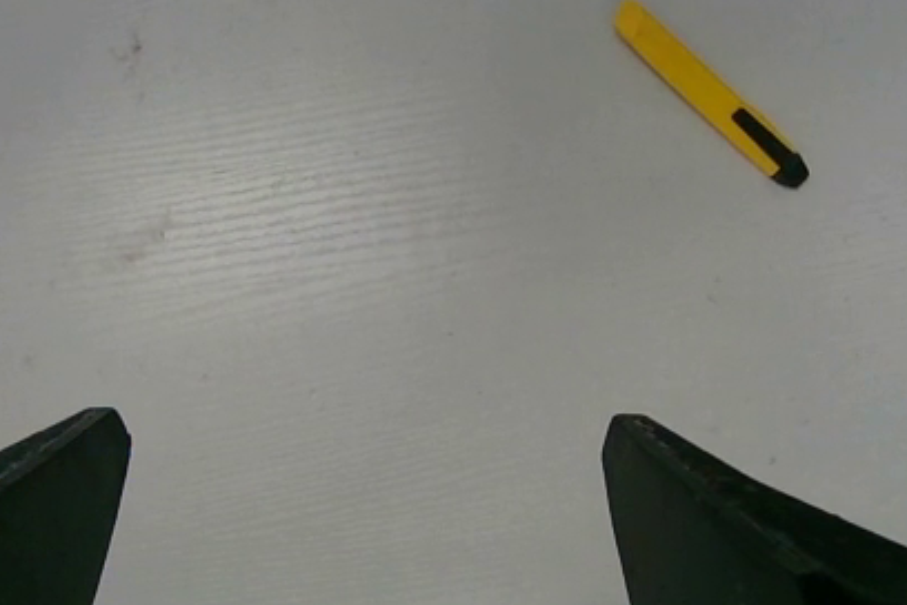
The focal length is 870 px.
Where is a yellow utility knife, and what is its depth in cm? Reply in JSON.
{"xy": [641, 30], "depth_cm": 34.9}
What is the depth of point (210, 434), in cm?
35.5
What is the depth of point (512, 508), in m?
0.346
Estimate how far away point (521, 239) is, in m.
0.353
